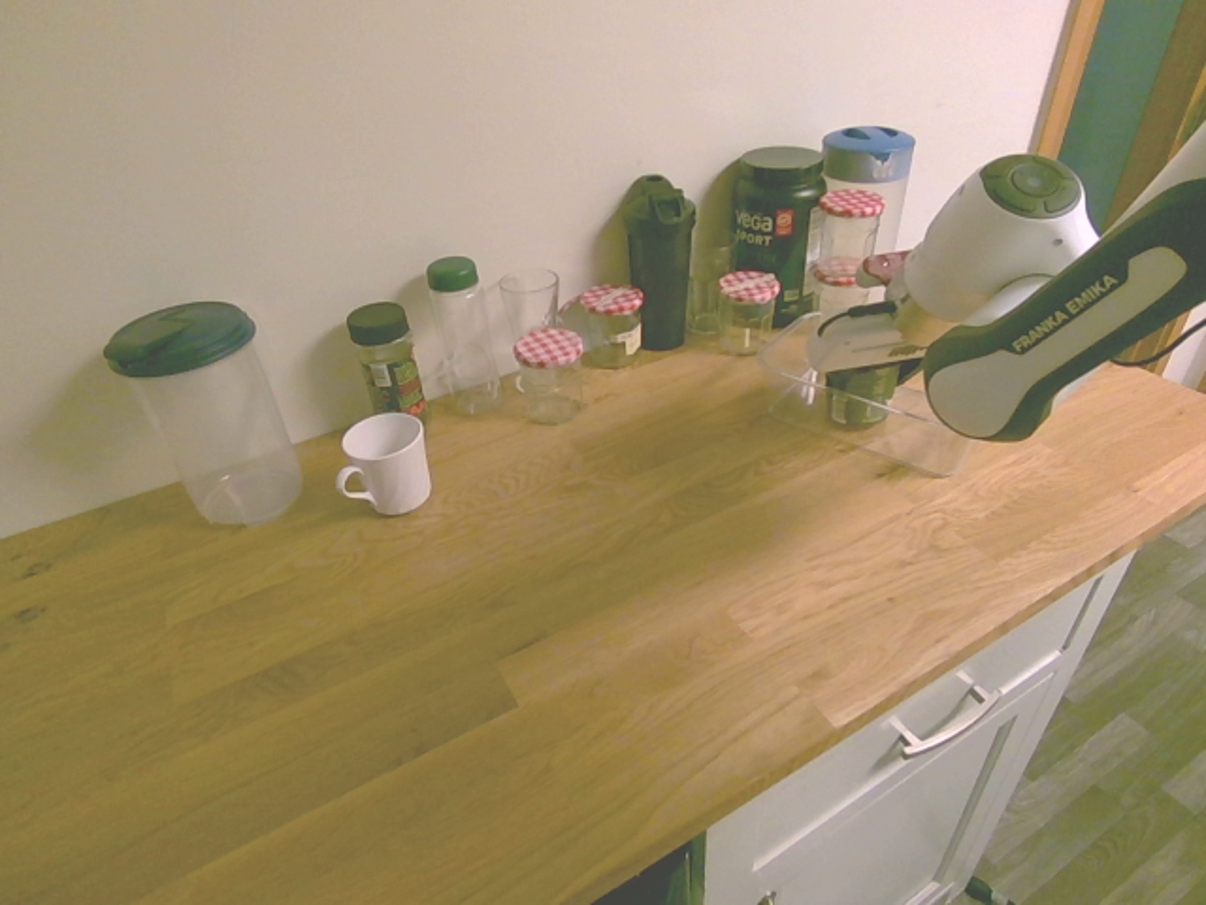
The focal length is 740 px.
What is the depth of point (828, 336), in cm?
70.6
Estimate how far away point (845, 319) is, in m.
0.680
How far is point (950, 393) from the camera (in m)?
0.552
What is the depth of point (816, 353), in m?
0.729
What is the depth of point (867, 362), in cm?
74.8
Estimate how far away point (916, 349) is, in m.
0.741
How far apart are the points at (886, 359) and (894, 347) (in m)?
0.023
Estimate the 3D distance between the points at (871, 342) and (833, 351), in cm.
3.6
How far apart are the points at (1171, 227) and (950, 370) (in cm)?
17.0
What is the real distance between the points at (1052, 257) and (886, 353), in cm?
20.2
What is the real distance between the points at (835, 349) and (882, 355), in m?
0.066
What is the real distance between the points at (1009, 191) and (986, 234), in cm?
3.2
